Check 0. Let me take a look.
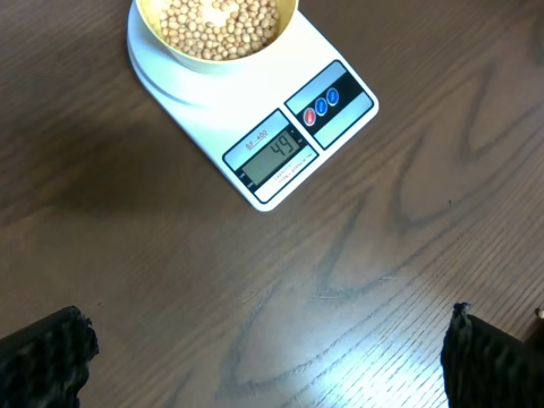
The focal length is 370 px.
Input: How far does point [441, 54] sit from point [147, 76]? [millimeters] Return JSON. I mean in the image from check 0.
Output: {"result_mm": 287}
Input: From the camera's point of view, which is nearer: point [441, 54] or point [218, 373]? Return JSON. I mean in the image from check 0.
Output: {"result": "point [218, 373]"}
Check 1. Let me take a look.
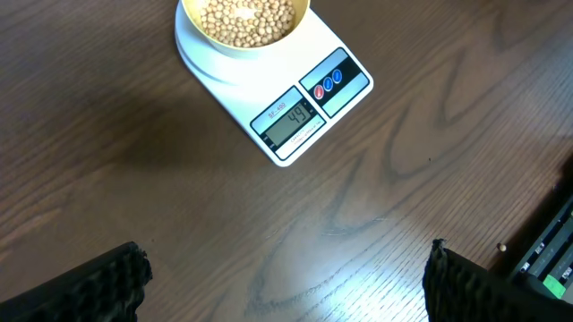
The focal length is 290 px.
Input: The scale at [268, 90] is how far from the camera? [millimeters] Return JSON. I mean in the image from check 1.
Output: {"result_mm": 318}
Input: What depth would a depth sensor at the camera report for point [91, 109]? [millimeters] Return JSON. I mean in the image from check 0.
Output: {"result_mm": 331}
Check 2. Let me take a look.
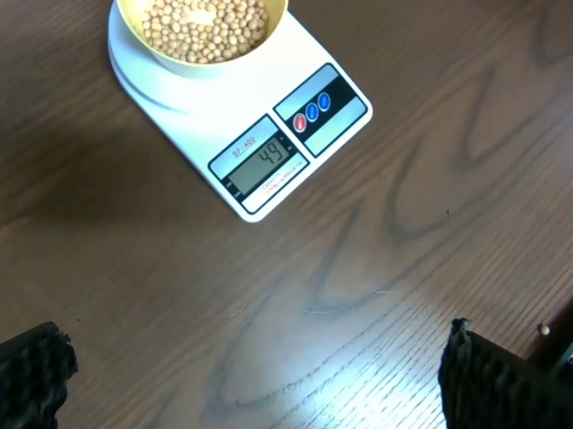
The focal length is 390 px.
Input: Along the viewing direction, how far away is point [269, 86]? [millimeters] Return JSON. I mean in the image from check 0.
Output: {"result_mm": 324}
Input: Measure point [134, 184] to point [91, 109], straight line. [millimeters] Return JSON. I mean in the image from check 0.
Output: {"result_mm": 80}
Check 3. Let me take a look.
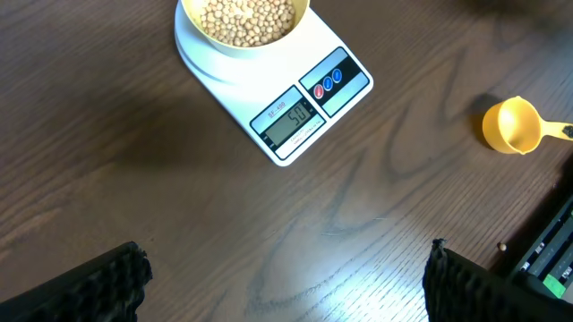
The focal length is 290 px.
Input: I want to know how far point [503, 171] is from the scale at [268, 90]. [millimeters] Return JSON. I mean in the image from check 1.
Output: {"result_mm": 304}
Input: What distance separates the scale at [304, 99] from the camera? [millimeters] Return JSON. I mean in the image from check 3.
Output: {"result_mm": 324}
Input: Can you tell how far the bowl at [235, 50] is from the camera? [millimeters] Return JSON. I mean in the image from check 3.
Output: {"result_mm": 266}
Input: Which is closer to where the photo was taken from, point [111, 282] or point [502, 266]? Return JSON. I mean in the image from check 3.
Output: {"result": "point [111, 282]"}
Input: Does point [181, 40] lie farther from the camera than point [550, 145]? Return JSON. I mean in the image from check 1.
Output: {"result": false}
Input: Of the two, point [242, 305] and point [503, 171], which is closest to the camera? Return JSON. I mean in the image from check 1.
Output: {"result": "point [242, 305]"}
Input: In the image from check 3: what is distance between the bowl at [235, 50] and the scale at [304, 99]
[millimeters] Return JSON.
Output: {"result_mm": 95}
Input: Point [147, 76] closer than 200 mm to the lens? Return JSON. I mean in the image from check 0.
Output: {"result": false}
